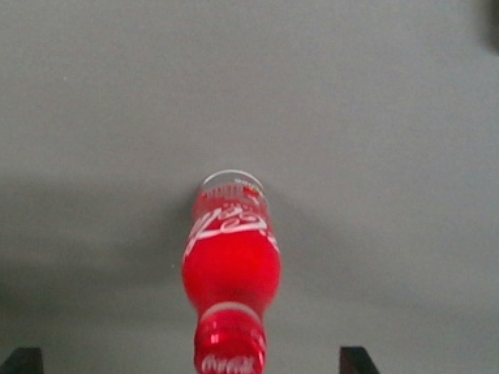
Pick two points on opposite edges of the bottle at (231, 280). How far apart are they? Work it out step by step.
Physical size ≈ 4.7 cm
Opposite edges: (183, 280), (279, 280)
Size in pixels = 279 − 183 = 96 px
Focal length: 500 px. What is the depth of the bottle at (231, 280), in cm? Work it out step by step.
Depth = focal length × physical size / size in pixels = 500 × 4.7 / 96 = 24.5 cm
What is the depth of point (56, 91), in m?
0.342
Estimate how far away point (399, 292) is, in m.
0.381
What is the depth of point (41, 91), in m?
0.342
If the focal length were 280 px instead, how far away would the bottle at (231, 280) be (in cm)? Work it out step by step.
Depth = focal length × physical size / size in pixels = 280 × 4.7 / 96 = 13.7 cm
